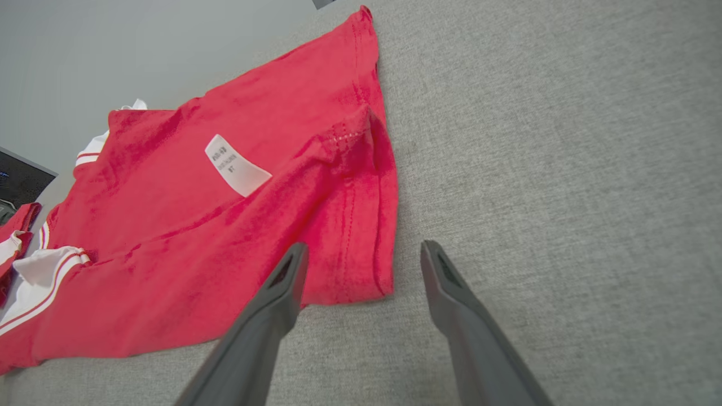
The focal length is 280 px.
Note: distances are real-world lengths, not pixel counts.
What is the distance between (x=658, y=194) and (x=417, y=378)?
0.114 m

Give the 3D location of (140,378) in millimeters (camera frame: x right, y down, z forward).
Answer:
(-135, 93, 164)

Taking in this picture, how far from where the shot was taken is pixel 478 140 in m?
0.136

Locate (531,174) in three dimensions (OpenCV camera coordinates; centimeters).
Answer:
(7.3, -2.2, 12.0)

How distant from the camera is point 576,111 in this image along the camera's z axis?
12.3cm

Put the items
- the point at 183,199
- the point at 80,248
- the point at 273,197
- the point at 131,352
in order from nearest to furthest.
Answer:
the point at 273,197
the point at 131,352
the point at 183,199
the point at 80,248

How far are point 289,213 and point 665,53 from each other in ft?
0.624

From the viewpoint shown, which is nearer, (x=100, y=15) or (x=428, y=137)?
(x=428, y=137)

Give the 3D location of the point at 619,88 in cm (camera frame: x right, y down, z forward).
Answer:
(11.5, -6.1, 12.0)

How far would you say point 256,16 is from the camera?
0.532 metres

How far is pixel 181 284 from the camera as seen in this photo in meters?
0.157

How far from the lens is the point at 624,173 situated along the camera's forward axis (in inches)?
4.18

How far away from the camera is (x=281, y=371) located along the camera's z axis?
0.130 m

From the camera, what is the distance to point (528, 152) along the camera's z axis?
0.408 feet

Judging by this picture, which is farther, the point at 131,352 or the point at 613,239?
the point at 131,352

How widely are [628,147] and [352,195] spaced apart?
0.119 metres

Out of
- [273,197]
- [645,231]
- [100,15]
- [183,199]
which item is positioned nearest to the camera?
[645,231]

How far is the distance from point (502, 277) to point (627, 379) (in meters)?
0.048

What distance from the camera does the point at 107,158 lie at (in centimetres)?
26.0

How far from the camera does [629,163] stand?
107 mm

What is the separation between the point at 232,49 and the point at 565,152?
676 mm

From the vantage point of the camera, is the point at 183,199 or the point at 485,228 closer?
the point at 485,228

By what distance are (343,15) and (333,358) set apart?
0.282m
